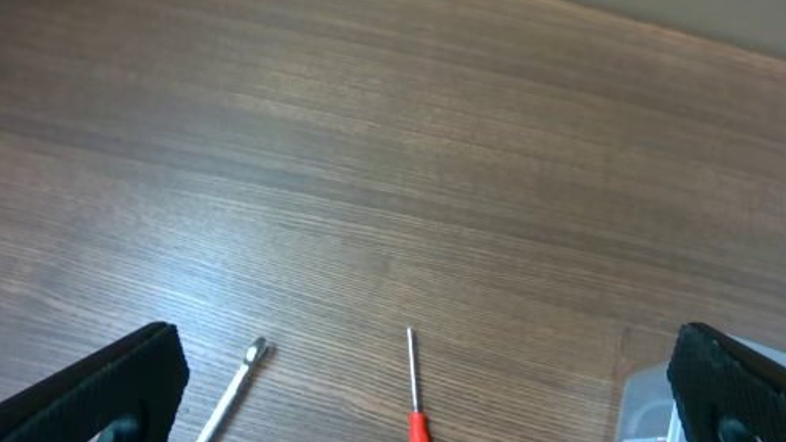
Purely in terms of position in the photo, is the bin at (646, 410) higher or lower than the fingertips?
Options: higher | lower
lower
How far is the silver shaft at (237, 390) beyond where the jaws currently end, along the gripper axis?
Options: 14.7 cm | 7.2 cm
14.7 cm
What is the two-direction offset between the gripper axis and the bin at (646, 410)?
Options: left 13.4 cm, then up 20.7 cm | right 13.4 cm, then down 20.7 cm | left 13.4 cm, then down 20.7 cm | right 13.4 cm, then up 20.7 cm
right 13.4 cm, then down 20.7 cm
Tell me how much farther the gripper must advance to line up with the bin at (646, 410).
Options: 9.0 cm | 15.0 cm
15.0 cm
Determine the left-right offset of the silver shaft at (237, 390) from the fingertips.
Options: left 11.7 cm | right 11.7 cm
left 11.7 cm
